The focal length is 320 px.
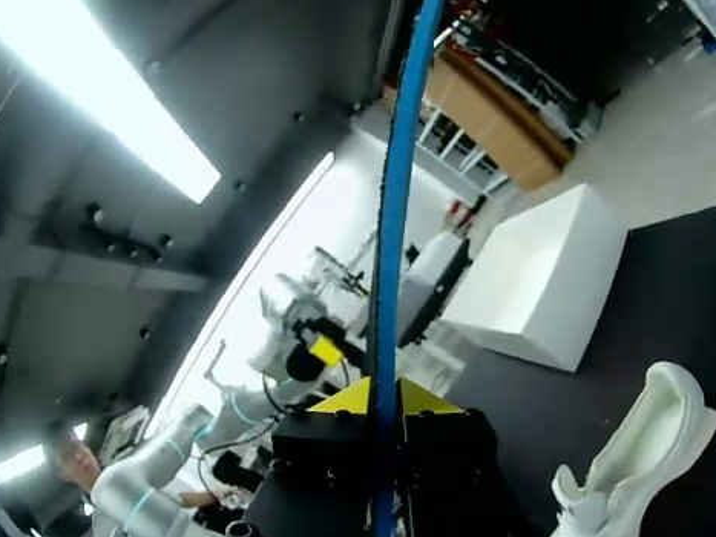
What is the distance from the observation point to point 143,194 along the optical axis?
2.804m

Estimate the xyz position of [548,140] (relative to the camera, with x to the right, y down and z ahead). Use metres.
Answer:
(1.912, -1.316, 2.716)

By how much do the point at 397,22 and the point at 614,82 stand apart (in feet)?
9.132

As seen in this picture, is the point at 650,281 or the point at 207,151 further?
the point at 207,151

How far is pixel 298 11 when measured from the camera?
9.134 feet

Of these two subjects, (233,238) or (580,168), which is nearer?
(580,168)

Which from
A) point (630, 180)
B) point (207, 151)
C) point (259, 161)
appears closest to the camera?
point (630, 180)

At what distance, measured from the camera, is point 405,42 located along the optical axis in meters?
4.020

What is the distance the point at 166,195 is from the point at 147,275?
3.027 ft

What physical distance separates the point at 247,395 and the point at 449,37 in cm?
344.5

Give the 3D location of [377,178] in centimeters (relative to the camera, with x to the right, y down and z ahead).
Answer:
(31.0, -145.9, 514.8)

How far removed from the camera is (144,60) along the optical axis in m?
1.793

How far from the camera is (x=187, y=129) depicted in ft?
9.503

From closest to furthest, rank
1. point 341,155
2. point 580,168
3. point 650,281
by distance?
point 650,281 < point 580,168 < point 341,155

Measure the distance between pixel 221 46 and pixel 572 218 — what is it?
10.874 feet

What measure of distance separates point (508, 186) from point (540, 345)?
4436 millimetres

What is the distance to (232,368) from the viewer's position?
4.445 m

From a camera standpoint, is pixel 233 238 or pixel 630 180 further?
pixel 233 238

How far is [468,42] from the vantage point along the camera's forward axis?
255.3 cm

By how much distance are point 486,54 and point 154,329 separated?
6.171 m

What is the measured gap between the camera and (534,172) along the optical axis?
301.7cm

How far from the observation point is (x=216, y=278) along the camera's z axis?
4.953 metres

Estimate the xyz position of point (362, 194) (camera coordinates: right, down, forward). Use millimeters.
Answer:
(63, -1192, 5128)
